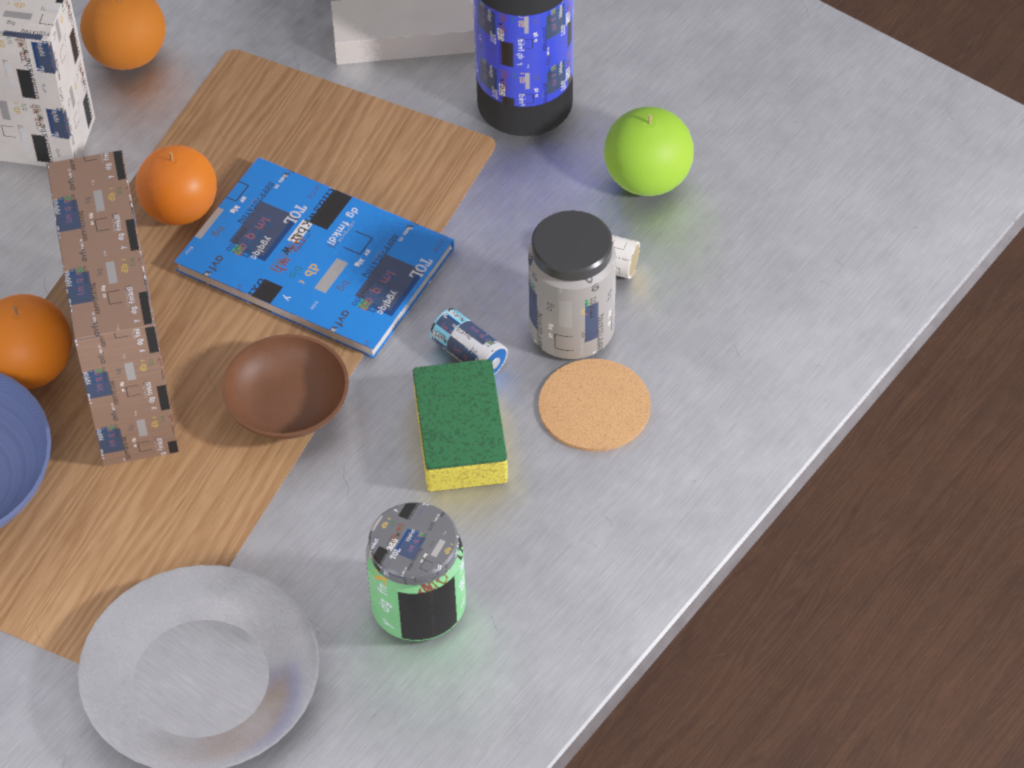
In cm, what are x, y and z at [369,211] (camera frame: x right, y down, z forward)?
(-12.6, -15.2, 245.6)

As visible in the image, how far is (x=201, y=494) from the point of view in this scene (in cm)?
229.3

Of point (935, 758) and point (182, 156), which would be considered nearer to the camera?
point (182, 156)

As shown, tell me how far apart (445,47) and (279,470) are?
488 millimetres

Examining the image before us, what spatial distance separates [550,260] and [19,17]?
514 mm

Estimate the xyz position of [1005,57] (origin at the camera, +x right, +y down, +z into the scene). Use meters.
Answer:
(0.629, -0.416, 3.543)

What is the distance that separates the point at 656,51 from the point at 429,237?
31.2cm

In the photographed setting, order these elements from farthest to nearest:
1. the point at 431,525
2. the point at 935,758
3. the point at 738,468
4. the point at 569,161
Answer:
the point at 935,758 → the point at 569,161 → the point at 738,468 → the point at 431,525

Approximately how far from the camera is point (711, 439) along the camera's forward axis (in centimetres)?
231.9

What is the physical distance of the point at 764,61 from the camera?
2575 mm

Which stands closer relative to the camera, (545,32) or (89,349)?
(89,349)

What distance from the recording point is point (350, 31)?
101.04 inches

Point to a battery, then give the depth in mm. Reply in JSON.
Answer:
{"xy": [466, 339], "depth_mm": 2346}

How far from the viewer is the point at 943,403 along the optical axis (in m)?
3.218

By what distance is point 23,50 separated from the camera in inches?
94.05

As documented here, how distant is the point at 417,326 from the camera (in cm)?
239.6

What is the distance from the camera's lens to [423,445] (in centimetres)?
227.4

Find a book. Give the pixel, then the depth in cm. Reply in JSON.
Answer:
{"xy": [315, 256], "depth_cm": 242.6}

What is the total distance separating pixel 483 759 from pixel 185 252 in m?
0.563
